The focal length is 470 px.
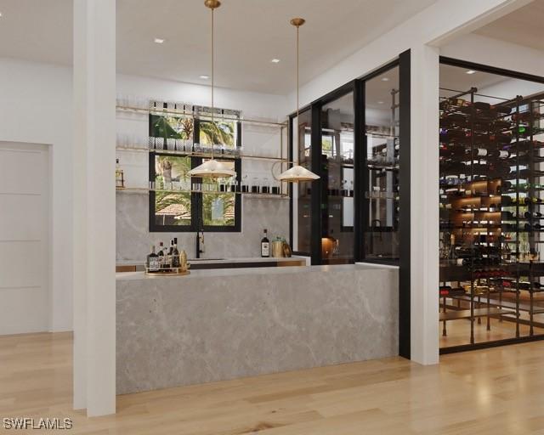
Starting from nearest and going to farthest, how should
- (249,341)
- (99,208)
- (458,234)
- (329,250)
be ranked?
(99,208) < (249,341) < (458,234) < (329,250)

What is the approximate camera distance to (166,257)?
149 inches

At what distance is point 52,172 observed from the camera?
5.56m

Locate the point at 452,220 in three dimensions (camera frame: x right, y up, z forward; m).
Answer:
(1.76, -0.03, 4.56)

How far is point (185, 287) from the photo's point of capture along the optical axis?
3609 mm

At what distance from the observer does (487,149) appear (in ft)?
15.9

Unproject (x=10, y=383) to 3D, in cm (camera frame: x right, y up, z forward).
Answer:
(-202, -129, 363)

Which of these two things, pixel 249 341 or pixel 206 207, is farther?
pixel 206 207

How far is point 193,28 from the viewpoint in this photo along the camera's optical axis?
445cm

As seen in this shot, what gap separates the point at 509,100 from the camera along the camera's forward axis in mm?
4969

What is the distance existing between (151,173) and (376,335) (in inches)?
131

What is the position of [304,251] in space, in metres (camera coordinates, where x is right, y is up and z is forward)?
(0.44, -0.45, 6.24)

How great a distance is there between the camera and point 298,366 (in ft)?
13.1

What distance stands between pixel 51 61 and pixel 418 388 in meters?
5.15

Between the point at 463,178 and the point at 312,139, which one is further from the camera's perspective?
the point at 312,139

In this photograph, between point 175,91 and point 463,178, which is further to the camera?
point 175,91

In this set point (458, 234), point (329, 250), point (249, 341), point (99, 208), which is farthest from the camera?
point (329, 250)

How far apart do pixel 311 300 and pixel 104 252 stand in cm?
183

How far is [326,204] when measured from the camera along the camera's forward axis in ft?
19.3

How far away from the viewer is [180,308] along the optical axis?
3584 millimetres

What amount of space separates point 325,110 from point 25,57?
3519 millimetres

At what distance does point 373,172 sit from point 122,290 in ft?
9.24

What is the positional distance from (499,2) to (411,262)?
217 centimetres
